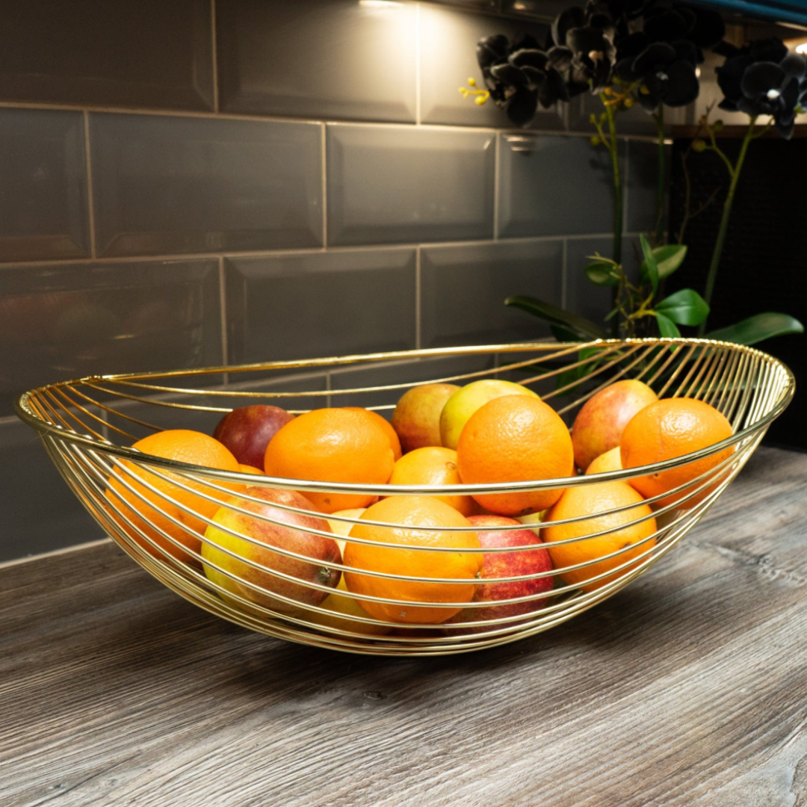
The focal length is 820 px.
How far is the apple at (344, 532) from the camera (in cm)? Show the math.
Opposite edges: (365, 508), (341, 559)
Physical size ≈ 3.7 cm
Size in pixels = √((365 - 341)² + (559 - 508)²) = 56 px
Distance from the camera = focal length × physical size / size in pixels = 820 × 3.7 / 56 = 54.2 cm
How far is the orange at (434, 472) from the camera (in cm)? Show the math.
Opposite edges: (393, 469), (478, 506)
Physical size ≈ 6.9 cm
Size in pixels = √((478 - 393)² + (506 - 469)²) = 93 px
Distance from the camera = focal length × physical size / size in pixels = 820 × 6.9 / 93 = 60.8 cm
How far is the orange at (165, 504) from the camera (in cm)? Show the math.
Opposite edges: (207, 434), (146, 550)
Physical size ≈ 8.5 cm
Size in pixels = √((207 - 146)² + (550 - 434)²) = 131 px
Distance from the camera = focal length × physical size / size in pixels = 820 × 8.5 / 131 = 53.2 cm
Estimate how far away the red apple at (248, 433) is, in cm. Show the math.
Opposite edges: (273, 405), (239, 463)
Physical size ≈ 5.5 cm
Size in pixels = √((273 - 239)² + (463 - 405)²) = 67 px
Distance from the camera = focal length × physical size / size in pixels = 820 × 5.5 / 67 = 67.3 cm
